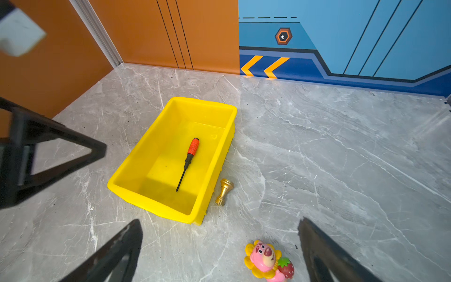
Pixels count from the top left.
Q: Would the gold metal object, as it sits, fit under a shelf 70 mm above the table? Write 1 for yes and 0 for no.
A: 1
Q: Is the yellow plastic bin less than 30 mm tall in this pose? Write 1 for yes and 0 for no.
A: 0
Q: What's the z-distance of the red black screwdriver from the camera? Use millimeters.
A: 379 mm
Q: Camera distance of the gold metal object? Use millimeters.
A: 308 mm
